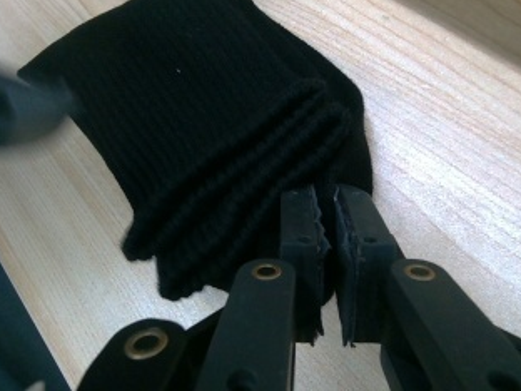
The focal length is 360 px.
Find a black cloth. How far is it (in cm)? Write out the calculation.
Location: (219, 117)
Endpoints: (116, 175), (320, 55)
Size in pixels = sqrt((320 - 116)**2 + (175 - 55)**2) = 237 px
Real size ~ 8.2 cm
Depth = focal length * real size / size in pixels = 360 * 8.2 / 237 = 12.5 cm
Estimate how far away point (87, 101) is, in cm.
13.9
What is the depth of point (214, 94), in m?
0.126
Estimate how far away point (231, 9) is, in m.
0.134
